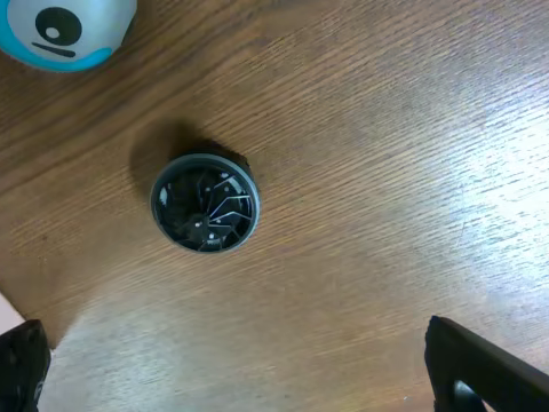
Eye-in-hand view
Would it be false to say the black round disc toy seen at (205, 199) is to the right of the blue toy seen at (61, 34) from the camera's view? No.
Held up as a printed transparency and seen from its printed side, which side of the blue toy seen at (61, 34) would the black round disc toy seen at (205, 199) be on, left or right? Right.
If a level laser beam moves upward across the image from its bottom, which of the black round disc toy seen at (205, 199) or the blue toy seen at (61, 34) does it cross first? The black round disc toy.
